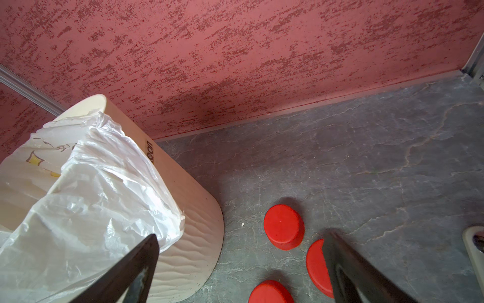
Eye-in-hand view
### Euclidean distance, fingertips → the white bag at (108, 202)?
approximately 12.7 cm

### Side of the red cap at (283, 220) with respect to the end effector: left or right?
right

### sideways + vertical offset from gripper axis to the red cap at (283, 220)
right by 7.7 cm / down by 15.3 cm

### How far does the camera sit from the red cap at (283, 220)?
approximately 30.2 cm

